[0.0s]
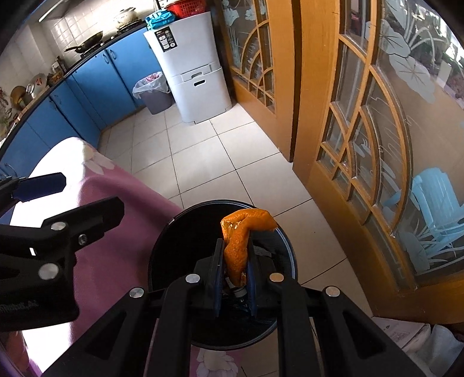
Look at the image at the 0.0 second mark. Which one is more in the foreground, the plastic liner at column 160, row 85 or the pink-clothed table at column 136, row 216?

the pink-clothed table

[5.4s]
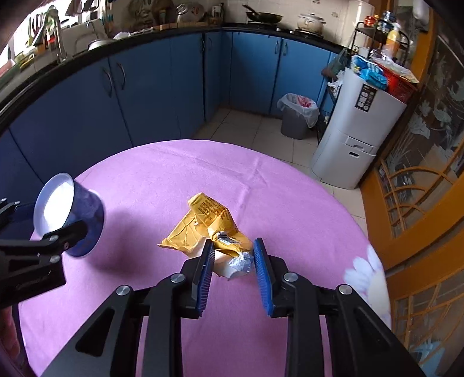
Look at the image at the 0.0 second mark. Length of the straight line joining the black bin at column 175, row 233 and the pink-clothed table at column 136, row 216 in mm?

roughly 68 mm

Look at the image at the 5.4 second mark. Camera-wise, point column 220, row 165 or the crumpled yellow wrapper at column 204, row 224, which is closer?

the crumpled yellow wrapper at column 204, row 224

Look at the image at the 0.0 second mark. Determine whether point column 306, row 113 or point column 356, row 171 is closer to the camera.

point column 356, row 171

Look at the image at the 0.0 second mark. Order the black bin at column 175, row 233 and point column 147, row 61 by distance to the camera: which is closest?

the black bin at column 175, row 233

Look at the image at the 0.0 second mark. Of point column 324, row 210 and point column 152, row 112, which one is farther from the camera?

point column 152, row 112

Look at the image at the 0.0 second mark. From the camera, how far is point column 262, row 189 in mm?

roughly 775 mm

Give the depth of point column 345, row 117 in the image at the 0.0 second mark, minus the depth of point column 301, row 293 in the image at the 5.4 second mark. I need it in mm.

299 mm

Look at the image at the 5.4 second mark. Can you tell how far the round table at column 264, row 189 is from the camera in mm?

roughly 226 mm

